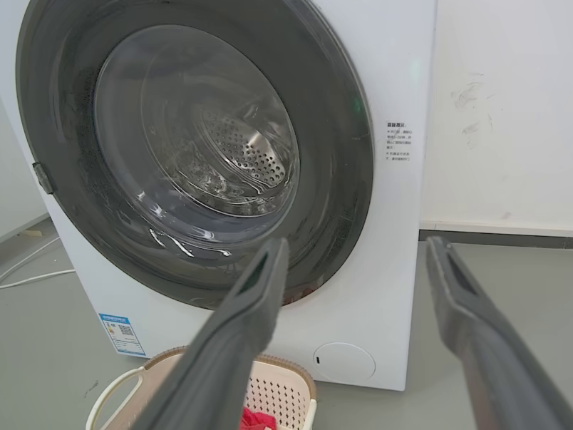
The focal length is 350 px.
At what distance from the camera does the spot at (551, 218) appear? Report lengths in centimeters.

93.3 centimeters

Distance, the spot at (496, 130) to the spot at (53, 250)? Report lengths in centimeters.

148.2 centimeters

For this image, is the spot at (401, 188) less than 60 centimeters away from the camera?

yes

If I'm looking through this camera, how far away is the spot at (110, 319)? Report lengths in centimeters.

75.2 centimeters

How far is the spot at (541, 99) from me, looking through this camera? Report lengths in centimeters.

82.3 centimeters

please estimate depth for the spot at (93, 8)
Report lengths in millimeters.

440 millimeters

